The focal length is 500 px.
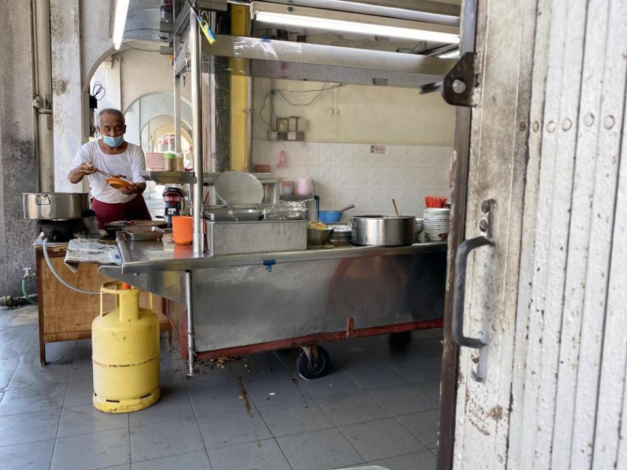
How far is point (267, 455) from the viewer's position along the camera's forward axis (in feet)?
8.03

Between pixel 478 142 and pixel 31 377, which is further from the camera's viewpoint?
pixel 31 377

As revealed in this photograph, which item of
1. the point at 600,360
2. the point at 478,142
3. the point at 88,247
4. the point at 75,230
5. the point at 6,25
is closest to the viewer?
the point at 600,360

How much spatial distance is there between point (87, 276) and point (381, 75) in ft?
8.35

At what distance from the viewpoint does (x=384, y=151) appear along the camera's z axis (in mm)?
7034

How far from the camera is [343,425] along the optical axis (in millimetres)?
2752

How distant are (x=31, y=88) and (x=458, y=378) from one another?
5299mm

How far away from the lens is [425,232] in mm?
3513

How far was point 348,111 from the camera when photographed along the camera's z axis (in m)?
6.82

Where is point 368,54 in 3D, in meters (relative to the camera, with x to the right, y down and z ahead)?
(0.38, -1.24, 3.42)

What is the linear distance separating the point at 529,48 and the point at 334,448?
2.16 metres

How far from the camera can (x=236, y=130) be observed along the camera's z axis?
600 cm

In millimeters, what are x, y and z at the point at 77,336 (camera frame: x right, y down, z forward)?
(-1655, 710, 3489)

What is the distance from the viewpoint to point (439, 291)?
3.45m

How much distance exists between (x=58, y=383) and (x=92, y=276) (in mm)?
732

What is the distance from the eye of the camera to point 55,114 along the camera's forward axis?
516 centimetres

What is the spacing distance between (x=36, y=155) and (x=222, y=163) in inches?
75.0

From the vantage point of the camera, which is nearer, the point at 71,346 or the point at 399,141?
the point at 71,346

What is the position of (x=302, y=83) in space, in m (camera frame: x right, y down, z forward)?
(-0.15, -2.00, 6.56)

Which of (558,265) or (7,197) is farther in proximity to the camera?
(7,197)

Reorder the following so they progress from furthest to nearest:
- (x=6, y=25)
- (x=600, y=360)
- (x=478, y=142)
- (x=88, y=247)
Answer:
(x=6, y=25) > (x=88, y=247) > (x=478, y=142) > (x=600, y=360)

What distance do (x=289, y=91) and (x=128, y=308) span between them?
4378 mm

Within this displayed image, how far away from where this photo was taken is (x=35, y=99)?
197 inches
